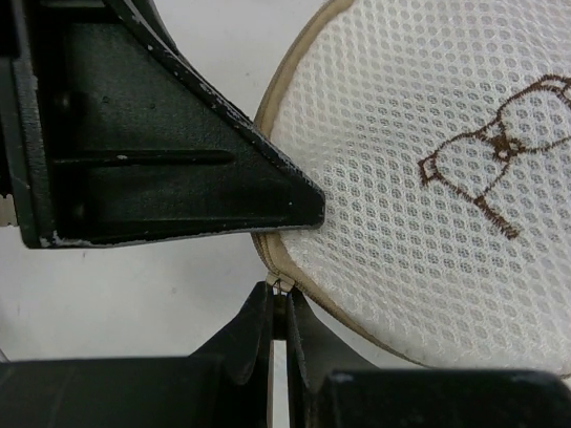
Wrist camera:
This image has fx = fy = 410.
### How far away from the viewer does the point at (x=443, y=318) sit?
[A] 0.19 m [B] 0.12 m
[B]

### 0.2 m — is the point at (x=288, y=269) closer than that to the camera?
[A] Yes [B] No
[A]

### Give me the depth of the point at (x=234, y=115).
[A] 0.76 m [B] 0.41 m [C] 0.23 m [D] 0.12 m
[D]

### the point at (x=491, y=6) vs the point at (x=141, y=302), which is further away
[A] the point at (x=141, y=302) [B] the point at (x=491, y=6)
[A]

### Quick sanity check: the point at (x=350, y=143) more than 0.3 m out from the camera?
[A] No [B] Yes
[A]

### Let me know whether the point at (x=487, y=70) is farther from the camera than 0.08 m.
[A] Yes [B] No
[A]

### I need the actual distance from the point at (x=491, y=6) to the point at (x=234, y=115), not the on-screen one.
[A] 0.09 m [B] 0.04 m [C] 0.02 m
[A]

